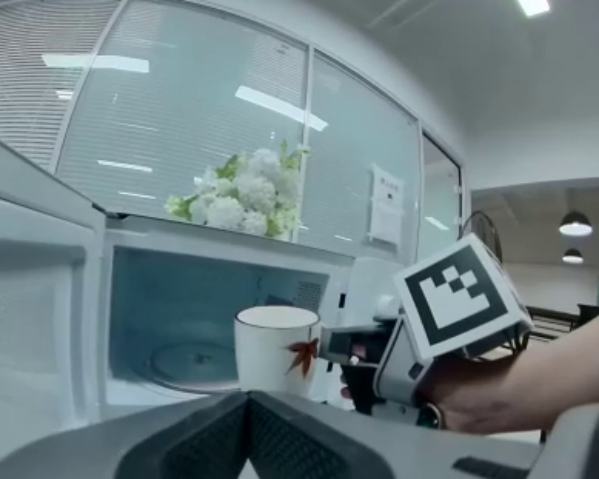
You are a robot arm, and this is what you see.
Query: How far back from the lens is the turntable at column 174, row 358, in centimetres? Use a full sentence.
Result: The turntable at column 174, row 358 has a depth from the camera of 30.5cm.
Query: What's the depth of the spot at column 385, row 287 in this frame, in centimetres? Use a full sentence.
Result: The spot at column 385, row 287 lies at roughly 35.3cm from the camera.
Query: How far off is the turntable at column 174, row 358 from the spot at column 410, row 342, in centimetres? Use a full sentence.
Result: Going straight from the spot at column 410, row 342 to the turntable at column 174, row 358 covers 34.1cm.
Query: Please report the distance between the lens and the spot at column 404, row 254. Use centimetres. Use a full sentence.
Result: The spot at column 404, row 254 is at a depth of 163.4cm.
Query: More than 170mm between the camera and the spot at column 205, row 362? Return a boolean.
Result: true
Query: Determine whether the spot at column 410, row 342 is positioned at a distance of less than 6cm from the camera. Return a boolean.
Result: false
